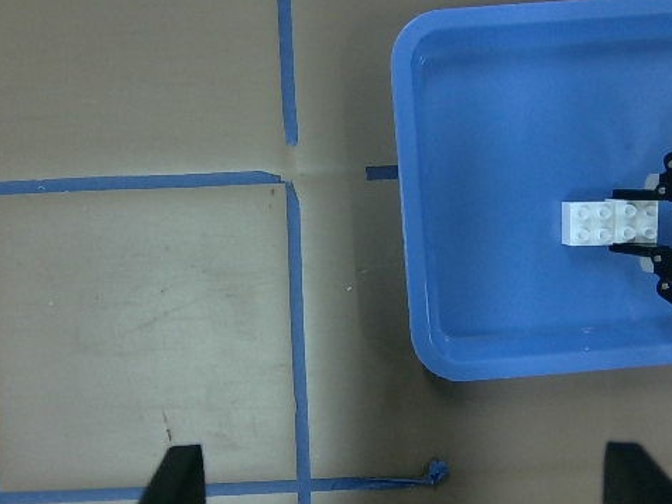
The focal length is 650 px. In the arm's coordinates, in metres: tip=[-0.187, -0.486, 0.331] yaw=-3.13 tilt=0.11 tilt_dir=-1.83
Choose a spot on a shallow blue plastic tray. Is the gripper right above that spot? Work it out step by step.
Shallow blue plastic tray: at (532, 106)
Where the gripper would land: (364, 285)
Error right in the picture ≈ 0.131 m
Error up in the picture ≈ 0.133 m
Picture right, in the arm's axes = (cos(yaw), sin(yaw)) = (cos(-3.13), sin(-3.13)) = (-1.000, -0.012)
Picture up, in the arm's axes = (-sin(yaw), cos(yaw)) = (0.012, -1.000)
Move = error right * picture right + error up * picture up = 0.131 * (-1.000, -0.012) + 0.133 * (0.012, -1.000) = (-0.129, -0.135) m
New position = tip + move = (-0.187, -0.486) + (-0.129, -0.135) = (-0.316, -0.621) m
Length of the move = sqrt((-0.129)^2 + (-0.135)^2) = 0.187 m
Lined up (within 0.02 m)? 0.187 >= 0.02, so no
